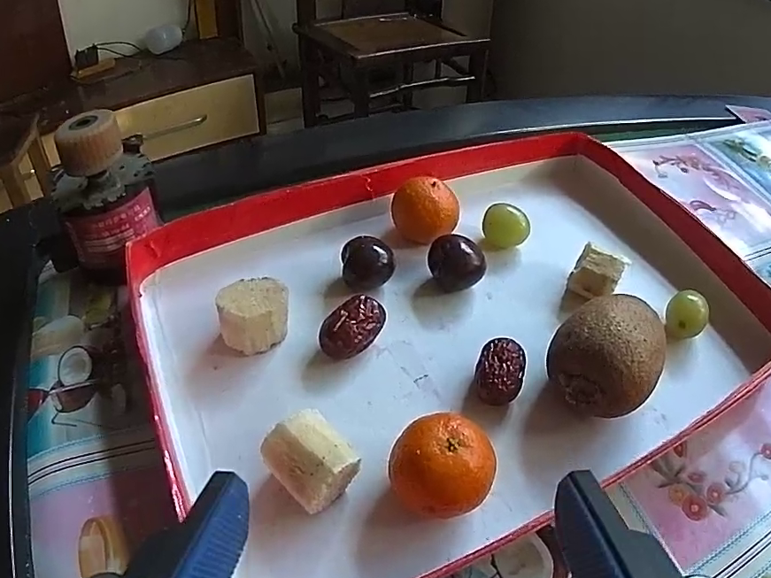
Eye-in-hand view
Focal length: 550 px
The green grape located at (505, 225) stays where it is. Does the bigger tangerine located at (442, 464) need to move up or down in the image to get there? up
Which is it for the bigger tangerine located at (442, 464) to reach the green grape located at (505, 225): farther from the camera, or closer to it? farther
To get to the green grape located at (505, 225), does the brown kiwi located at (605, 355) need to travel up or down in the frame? up
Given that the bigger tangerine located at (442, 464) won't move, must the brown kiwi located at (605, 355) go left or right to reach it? left
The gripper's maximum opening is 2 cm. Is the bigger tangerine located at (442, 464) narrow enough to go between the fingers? nope
